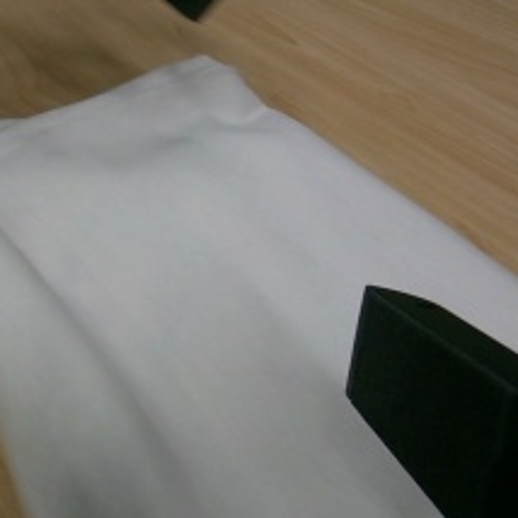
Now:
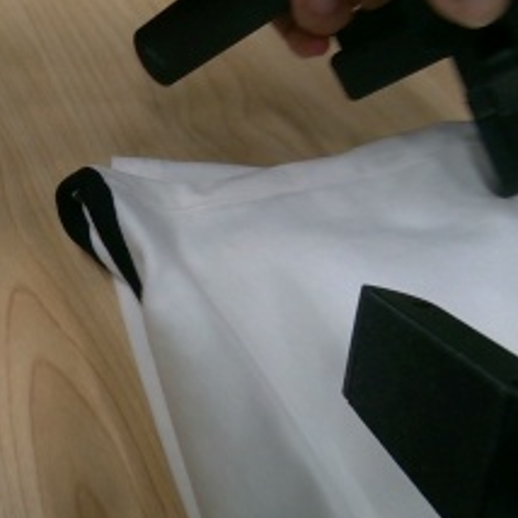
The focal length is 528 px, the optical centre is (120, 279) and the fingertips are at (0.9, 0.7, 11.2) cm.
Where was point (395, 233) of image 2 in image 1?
[145, 155]
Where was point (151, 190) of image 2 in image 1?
out of view
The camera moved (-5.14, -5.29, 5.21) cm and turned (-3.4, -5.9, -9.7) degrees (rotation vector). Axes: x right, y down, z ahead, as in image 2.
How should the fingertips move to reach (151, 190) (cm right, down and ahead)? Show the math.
Match in image 1: out of view, so can't triangulate
Depth by eye ≈ 18.3 cm
Right of the camera = (x − centre x) × depth ÷ focal length = (151 − 120) × 18.3 ÷ 528 = 1.1 cm
Down from the camera = (y − centre y) × depth ÷ focal length = (190 − 279) × 18.3 ÷ 528 = -3.1 cm
From the fingertips = (right, down, depth) − fingertips = (1.1, -3.1, 18.3) − (0.9, 0.7, 11.2) = (0.2, -3.8, 7.1) cm
Between the fingers? no
